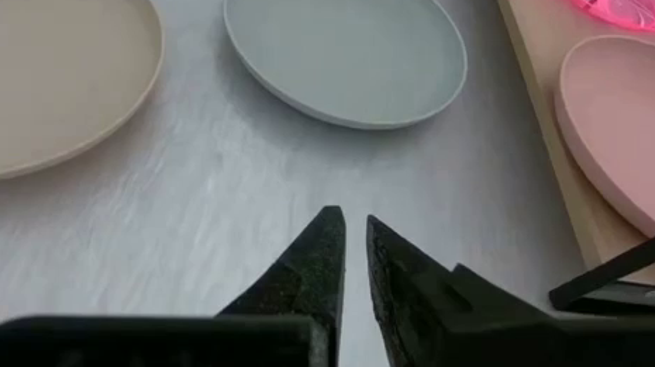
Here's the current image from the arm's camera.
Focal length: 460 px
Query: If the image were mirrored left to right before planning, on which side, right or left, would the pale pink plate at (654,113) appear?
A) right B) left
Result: B)
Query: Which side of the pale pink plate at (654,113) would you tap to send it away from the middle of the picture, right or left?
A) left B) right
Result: A)
